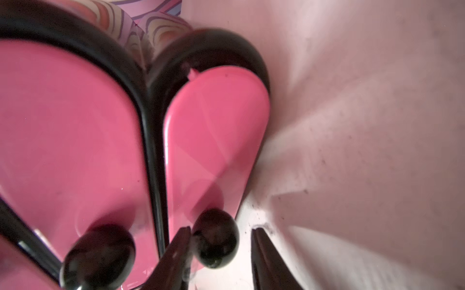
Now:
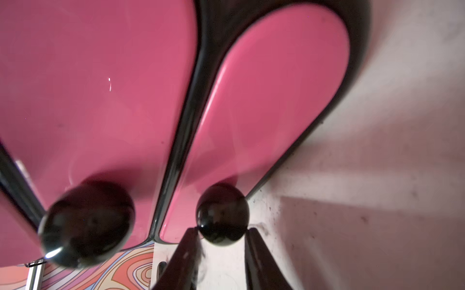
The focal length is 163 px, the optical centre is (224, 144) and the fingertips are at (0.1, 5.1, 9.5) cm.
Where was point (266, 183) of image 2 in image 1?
[249, 193]
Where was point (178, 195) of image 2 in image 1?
[172, 222]
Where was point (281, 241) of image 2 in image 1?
[283, 235]
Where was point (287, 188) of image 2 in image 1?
[269, 191]
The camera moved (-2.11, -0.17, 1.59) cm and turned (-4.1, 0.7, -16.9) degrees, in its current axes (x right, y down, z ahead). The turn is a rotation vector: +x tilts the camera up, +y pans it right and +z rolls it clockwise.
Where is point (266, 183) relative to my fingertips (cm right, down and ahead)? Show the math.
In image 1: (249, 193)
Lens distortion: small
Corrected for the turn = (249, 193) rotated by (4.1, -0.7, 16.9) degrees = (233, 185)
Shift in x = 233 − 266 = -33 px
Pixels from centre = 233 − 224 = 9 px
Depth = (focal length × move right − pixels from centre × move ahead) ÷ shift = (163 × (-2.11) − 9 × 1.59) ÷ (-33) = (-343.93 − 14.31) ÷ (-33) = -358.24 ÷ (-33) = 10.9 cm
Right of the camera ≈ 2.8 cm
Down from the camera ≈ 2.4 cm
Offset = (right, down, depth) − fingertips = (2.8, 2.4, 10.9) − (0.1, 5.1, 9.5) = (2.7, -2.7, 1.4) cm
Is that point where the fingertips would close? no
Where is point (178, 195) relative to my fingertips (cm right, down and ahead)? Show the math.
In image 1: (172, 222)
Lens distortion: small
Corrected for the turn = (172, 222) rotated by (4.1, -0.7, 16.9) degrees = (153, 191)
Shift in x = 153 − 178 = -25 px
Pixels from centre = 153 − 224 = -71 px
Depth = (focal length × move right − pixels from centre × move ahead) ÷ shift = (163 × (-2.11) − (-71) × 1.59) ÷ (-25) = (-343.93 − (-112.89)) ÷ (-25) = -231.04 ÷ (-25) = 9.2 cm
Right of the camera ≈ -2.6 cm
Down from the camera ≈ 2.7 cm
Offset = (right, down, depth) − fingertips = (-2.6, 2.7, 9.2) − (0.1, 5.1, 9.5) = (-2.7, -2.4, -0.3) cm
Is that point where the fingertips would close? no
